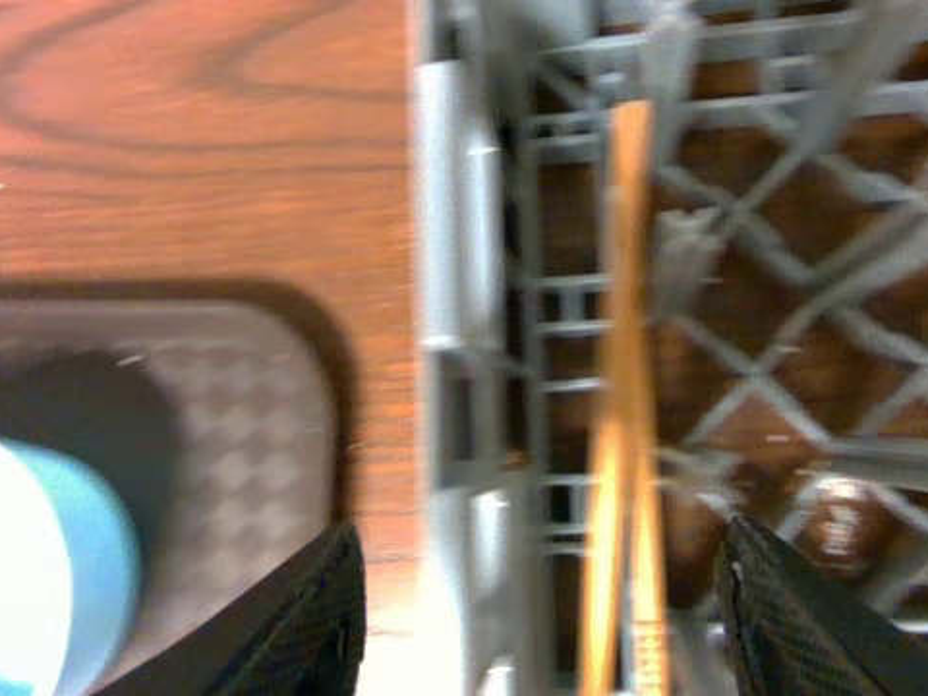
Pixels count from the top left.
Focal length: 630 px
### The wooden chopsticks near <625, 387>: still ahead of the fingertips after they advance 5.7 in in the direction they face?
No.

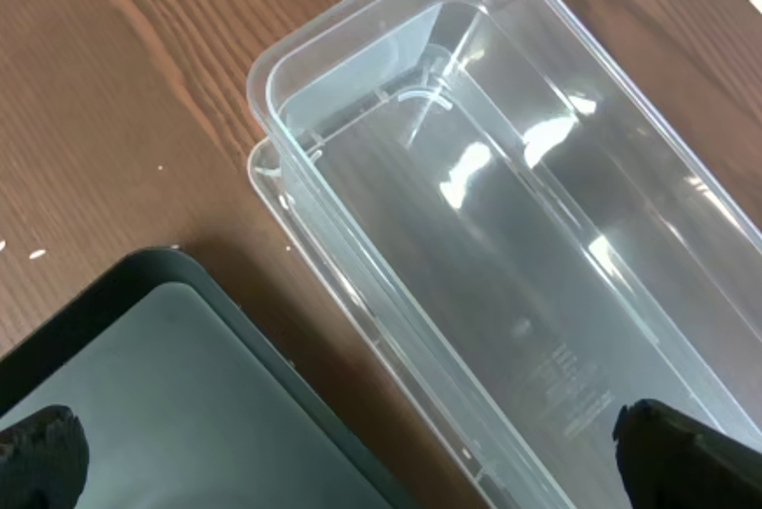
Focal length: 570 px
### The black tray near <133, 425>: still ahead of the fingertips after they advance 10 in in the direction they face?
No.

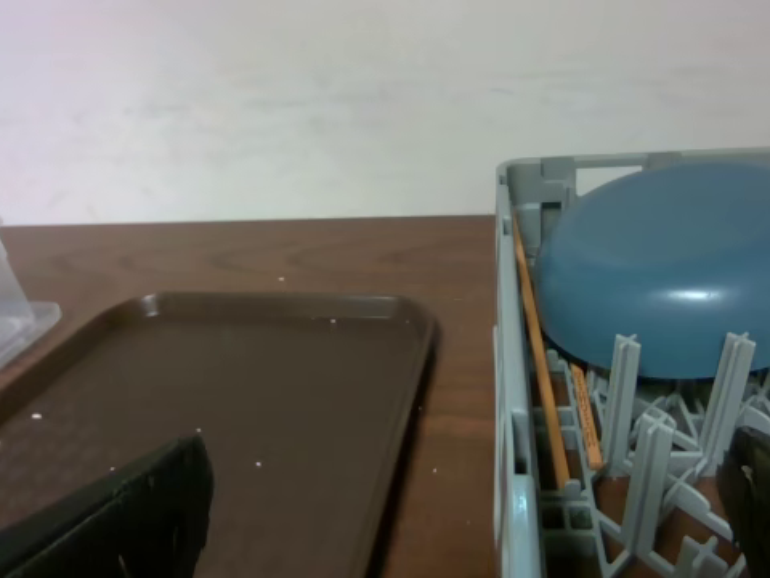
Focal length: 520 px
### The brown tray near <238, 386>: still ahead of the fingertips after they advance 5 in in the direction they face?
Yes.

